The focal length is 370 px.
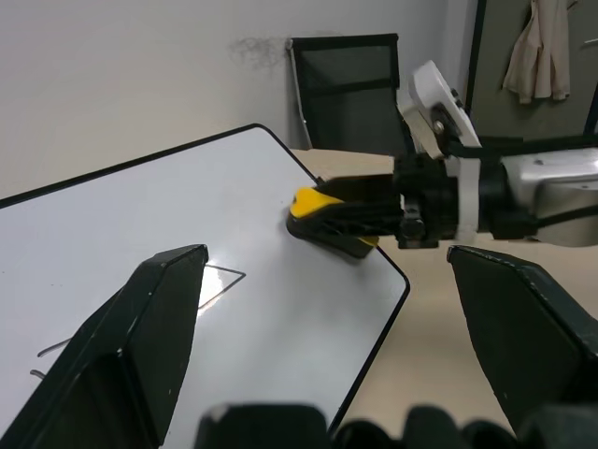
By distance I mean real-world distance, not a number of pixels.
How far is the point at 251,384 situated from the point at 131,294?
0.129 meters

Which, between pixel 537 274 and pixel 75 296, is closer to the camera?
pixel 537 274

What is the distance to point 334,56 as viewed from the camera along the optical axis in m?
0.942

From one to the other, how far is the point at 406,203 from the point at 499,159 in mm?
61

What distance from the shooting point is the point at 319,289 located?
0.236 meters

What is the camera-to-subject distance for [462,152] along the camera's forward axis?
0.666 ft

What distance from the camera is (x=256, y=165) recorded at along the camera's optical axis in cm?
27.2

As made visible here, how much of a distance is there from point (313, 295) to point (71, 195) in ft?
0.472

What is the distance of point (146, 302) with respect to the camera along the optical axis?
66mm

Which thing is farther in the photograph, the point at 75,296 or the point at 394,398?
the point at 394,398

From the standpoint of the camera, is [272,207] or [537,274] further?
[272,207]

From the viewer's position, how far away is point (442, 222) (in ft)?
0.751

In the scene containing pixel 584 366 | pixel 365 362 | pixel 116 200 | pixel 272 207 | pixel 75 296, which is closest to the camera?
pixel 584 366

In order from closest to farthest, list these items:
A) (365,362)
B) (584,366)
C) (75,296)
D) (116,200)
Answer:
(584,366)
(75,296)
(116,200)
(365,362)

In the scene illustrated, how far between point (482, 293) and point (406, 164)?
16.2 cm

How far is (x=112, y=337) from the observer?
6.0 cm

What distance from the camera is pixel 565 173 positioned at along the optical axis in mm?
206

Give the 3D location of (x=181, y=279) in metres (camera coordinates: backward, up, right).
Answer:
(-0.083, -0.012, -0.027)

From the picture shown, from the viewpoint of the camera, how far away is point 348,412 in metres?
0.207

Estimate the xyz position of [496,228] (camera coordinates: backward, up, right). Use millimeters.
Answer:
(-221, -1, 118)

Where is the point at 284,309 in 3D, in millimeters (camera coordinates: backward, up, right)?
(-214, -47, -9)

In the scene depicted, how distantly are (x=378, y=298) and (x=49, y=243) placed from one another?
197 mm

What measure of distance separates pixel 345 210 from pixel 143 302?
0.614 feet
